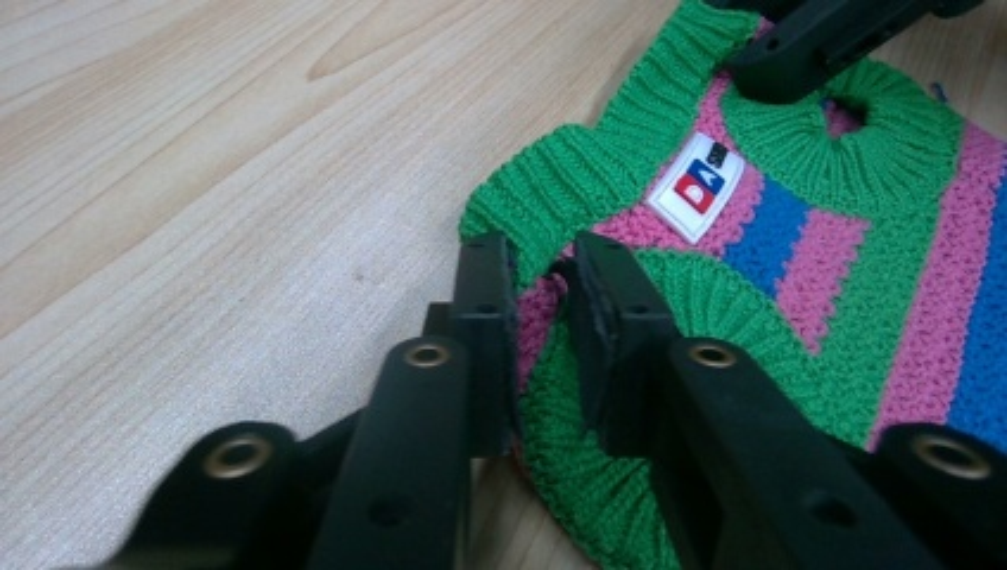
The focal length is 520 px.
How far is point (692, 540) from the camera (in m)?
0.06
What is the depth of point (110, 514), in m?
0.09
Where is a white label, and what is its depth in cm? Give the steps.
Location: (694, 188)
Opposite edges: (672, 167), (723, 205)
Apparent size = sqrt((723 - 672)^2 + (205 - 167)^2) = 64 px
Actual size ≈ 1.6 cm
Depth = focal length * actual size / apparent size = 520 * 1.6 / 64 = 13.0 cm
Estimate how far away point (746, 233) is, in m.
0.12
